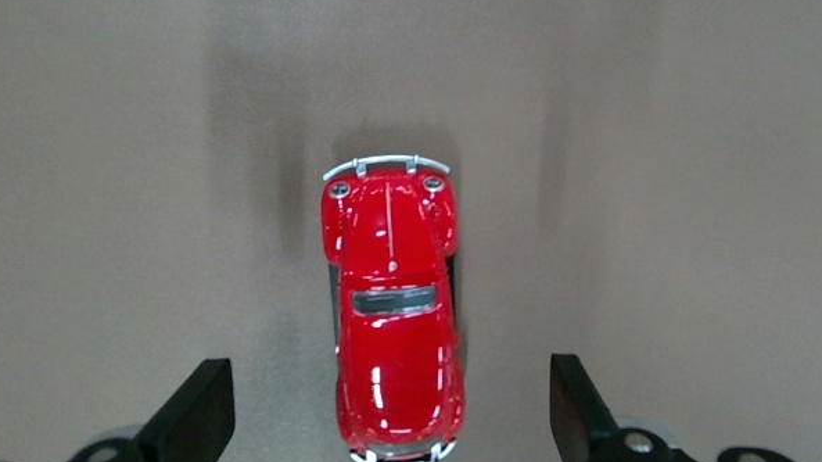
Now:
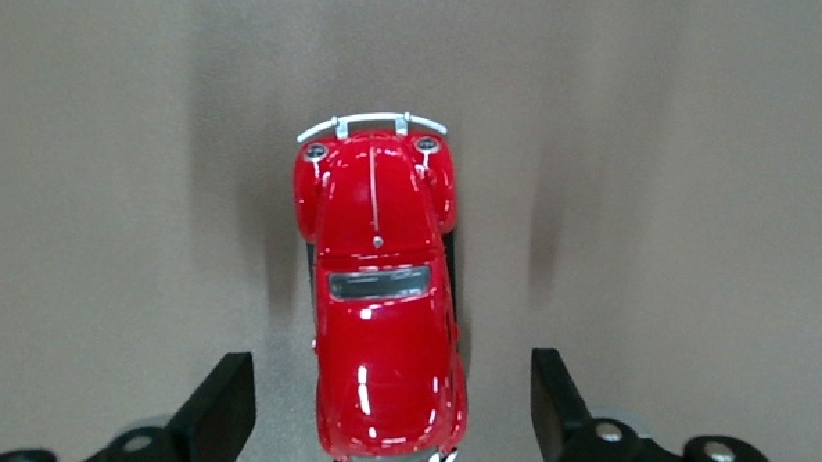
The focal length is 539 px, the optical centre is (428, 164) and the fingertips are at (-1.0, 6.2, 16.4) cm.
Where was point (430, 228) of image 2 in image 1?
[435, 253]
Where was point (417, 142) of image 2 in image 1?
[425, 181]
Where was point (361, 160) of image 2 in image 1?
[377, 195]
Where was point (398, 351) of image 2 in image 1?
[407, 356]
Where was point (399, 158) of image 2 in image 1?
[410, 195]
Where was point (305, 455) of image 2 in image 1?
[324, 445]
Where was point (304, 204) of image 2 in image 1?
[329, 231]
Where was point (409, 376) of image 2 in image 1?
[416, 377]
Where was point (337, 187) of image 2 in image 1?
[358, 220]
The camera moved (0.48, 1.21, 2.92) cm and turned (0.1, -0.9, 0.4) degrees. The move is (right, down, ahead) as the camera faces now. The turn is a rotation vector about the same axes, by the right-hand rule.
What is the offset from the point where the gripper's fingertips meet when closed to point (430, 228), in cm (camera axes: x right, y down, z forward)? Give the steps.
Same point in image 1: (435, 253)
Lens distortion: small
Corrected for the turn = (435, 253) rotated by (-0.1, 0.9, -0.4) degrees = (444, 254)
Disparity in y = 254 - 228 = 26 px
Pixels from centre = 254 - 164 = 90 px
Depth = (focal length · move down - pixels from centre · move ahead) / disparity = (539 · 1.21 - 90 · 2.92) / 26 = (652.19 - 262.8) / 26 = 389.39 / 26 = 15.0 cm
Right of the camera = (x - centre x) · depth / focal length = (430 - 428) · 15.0 / 539 = 0.1 cm
Down from the camera = (y - centre y) · depth / focal length = (228 - 164) · 15.0 / 539 = 1.8 cm
Offset = (right, down, depth) - fingertips = (0.1, 1.8, 15.0) - (-1.0, 6.2, 16.4) = (1.1, -4.4, -1.4) cm
Would the fingertips close on that exact spot? no
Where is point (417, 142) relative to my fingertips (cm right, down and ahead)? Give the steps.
Same point in image 1: (425, 181)
Lens distortion: small
Corrected for the turn = (425, 181) rotated by (-0.1, 0.9, -0.4) degrees = (434, 182)
Disparity in y = 182 - 142 = 40 px
Pixels from centre = 182 - 164 = 18 px
Depth = (focal length · move down - pixels from centre · move ahead) / disparity = (539 · 1.21 - 18 · 2.92) / 40 = (652.19 - 52.56) / 40 = 599.63 / 40 = 15.0 cm
Right of the camera = (x - centre x) · depth / focal length = (417 - 428) · 15.0 / 539 = -0.3 cm
Down from the camera = (y - centre y) · depth / focal length = (142 - 164) · 15.0 / 539 = -0.6 cm
Offset = (right, down, depth) - fingertips = (-0.3, -0.6, 15.0) - (-1.0, 6.2, 16.4) = (0.7, -6.8, -1.4) cm
Would the fingertips close on that exact spot? no
